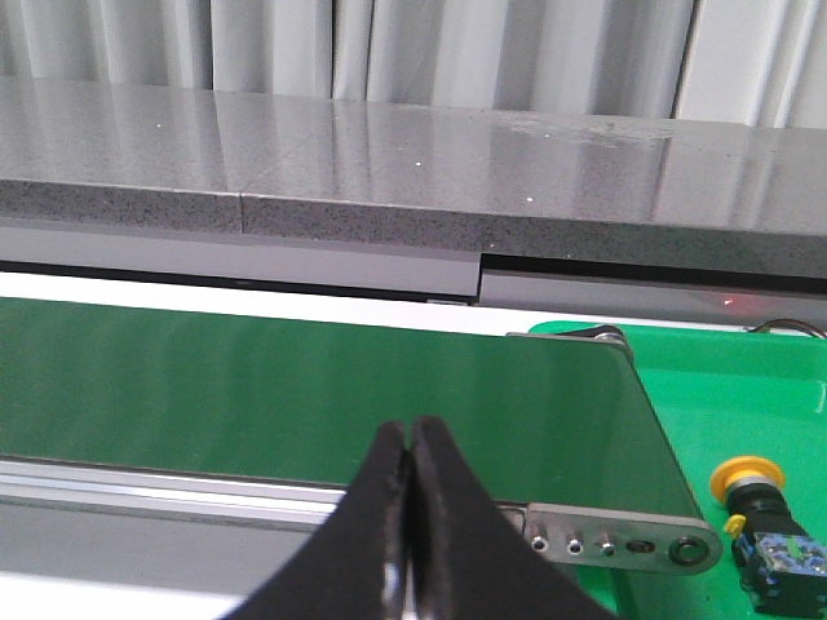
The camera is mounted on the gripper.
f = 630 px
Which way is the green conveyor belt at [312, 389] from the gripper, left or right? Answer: Left
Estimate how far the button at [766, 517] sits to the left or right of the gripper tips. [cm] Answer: Right by 17.7 centimeters
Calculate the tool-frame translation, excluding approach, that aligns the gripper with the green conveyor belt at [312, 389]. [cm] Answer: Left by 5.7 centimeters and down by 9.7 centimeters
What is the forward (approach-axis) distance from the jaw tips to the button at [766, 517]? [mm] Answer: 169 millimeters
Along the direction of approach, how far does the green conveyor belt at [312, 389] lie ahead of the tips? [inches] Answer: 8.1 inches
